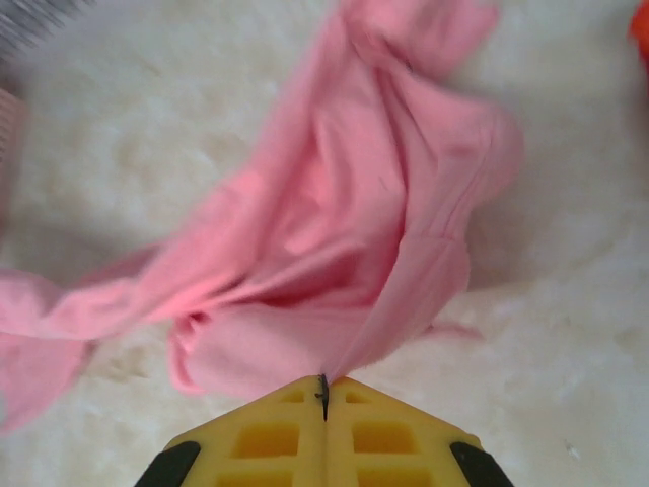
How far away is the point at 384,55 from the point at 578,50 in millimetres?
114

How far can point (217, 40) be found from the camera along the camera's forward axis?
392 mm

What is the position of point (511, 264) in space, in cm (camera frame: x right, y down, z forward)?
(10.1, 0.9, 21.5)

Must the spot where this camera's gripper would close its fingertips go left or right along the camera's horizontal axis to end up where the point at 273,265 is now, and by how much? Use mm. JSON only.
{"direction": "left", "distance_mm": 35}

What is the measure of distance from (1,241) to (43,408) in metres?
0.239

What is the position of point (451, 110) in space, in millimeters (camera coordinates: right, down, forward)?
(74, -81, 232)

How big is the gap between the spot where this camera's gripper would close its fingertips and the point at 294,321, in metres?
0.143

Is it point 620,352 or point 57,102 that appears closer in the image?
point 620,352

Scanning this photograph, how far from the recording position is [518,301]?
209 millimetres

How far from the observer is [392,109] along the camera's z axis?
0.255 meters

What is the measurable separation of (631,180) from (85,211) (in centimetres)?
46.0

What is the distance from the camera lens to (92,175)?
428 mm

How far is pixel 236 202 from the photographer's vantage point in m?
0.261

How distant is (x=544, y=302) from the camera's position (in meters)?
0.203

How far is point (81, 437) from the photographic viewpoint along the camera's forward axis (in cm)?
32.7

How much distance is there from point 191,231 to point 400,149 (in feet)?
0.480

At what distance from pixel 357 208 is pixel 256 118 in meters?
0.148

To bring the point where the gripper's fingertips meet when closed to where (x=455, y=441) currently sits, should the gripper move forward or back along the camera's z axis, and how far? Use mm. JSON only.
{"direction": "back", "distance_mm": 30}

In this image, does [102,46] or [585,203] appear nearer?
[585,203]

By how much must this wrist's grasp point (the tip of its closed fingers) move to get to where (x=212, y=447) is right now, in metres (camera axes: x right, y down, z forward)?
(-0.018, -0.004, -0.032)

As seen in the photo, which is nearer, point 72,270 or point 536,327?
point 536,327

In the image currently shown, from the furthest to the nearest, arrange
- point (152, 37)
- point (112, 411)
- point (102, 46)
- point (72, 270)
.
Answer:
point (102, 46) → point (152, 37) → point (72, 270) → point (112, 411)

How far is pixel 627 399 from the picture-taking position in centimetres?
17.8

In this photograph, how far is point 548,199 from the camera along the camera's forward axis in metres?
0.216

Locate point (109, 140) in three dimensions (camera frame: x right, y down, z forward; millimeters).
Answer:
(-235, -117, 432)

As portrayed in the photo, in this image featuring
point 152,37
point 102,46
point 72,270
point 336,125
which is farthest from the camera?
point 102,46

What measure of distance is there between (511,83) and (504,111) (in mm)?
19
